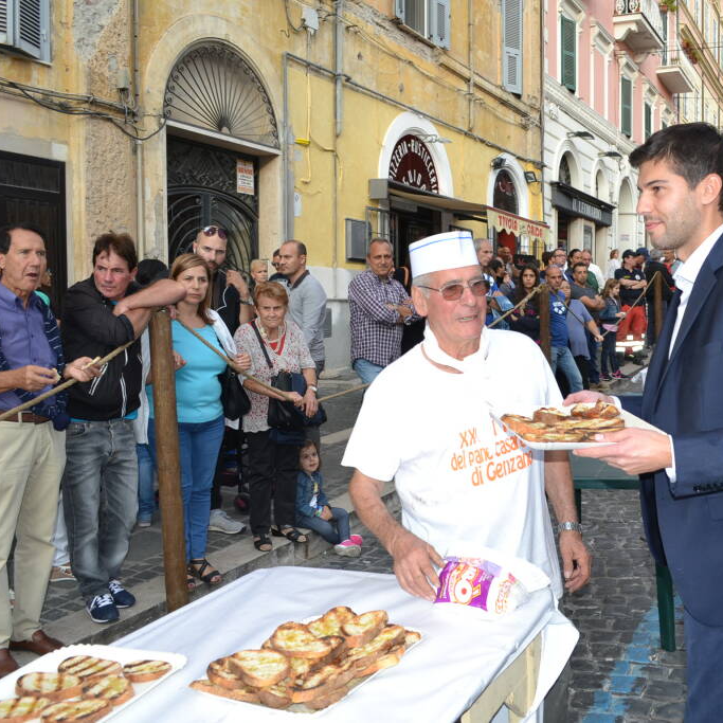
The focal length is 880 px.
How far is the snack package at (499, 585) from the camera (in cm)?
214.1
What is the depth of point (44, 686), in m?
1.78
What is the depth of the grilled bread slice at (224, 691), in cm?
172.8
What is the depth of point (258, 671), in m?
1.80
